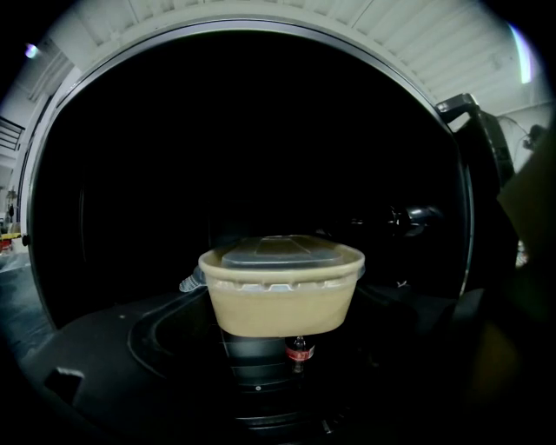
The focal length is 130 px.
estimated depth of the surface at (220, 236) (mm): 308
